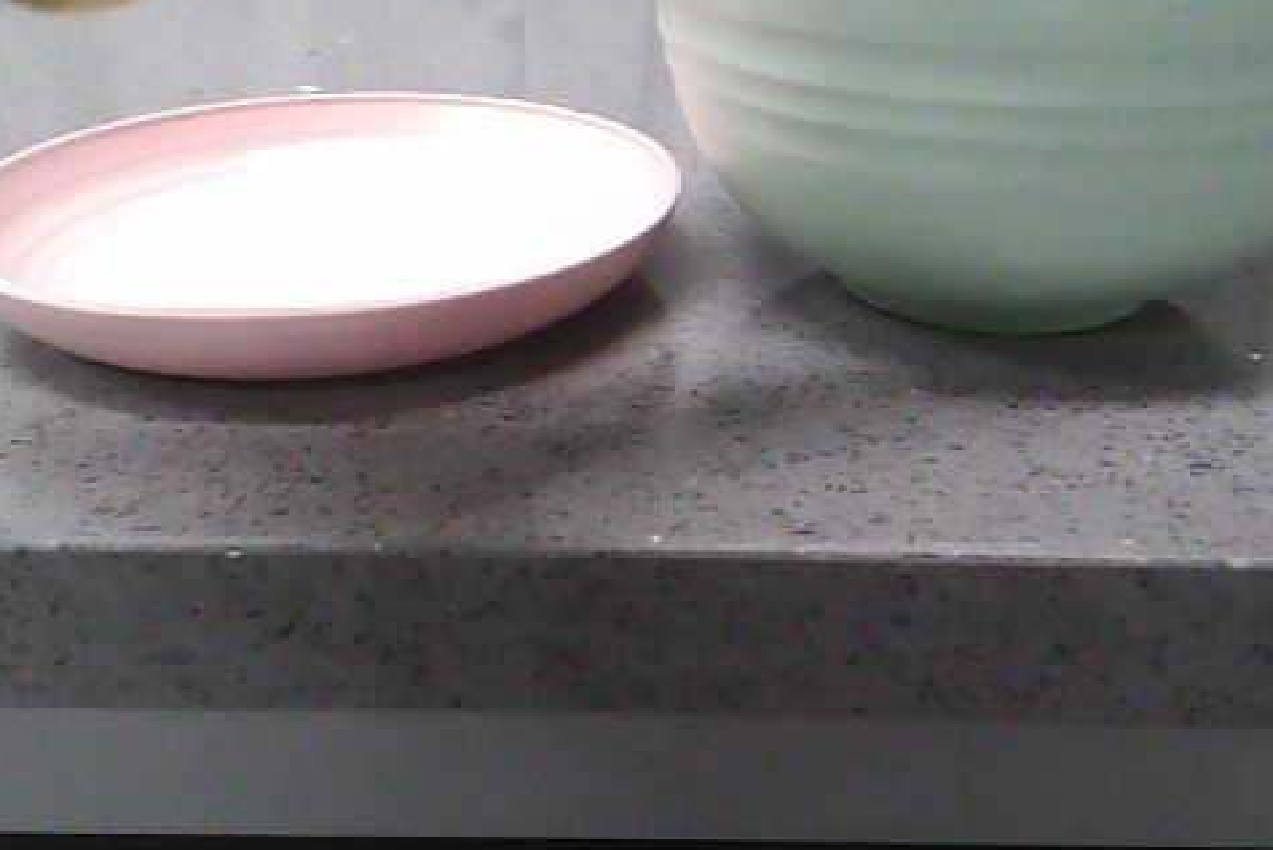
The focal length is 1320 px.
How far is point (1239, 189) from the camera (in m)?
0.28
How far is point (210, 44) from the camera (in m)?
0.86
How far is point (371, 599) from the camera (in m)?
0.26
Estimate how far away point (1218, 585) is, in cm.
25.0
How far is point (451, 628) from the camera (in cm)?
25.8
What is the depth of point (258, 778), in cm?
29.9
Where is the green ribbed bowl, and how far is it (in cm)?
(976, 105), 26.7 cm
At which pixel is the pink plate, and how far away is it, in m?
(132, 239), 0.400 m
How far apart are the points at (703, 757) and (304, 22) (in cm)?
68.5
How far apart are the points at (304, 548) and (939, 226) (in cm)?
14.9
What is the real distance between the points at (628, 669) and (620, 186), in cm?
19.3
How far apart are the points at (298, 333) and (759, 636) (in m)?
0.12
